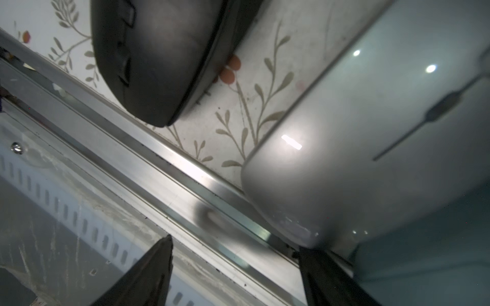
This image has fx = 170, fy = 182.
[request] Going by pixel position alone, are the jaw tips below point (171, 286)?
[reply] No.
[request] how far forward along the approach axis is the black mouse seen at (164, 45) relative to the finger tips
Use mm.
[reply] 8mm.
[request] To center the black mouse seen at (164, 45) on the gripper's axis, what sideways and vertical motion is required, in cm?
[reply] Left: 2.7cm, then up: 9.2cm.
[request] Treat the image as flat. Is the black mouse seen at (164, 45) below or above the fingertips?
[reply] Above.
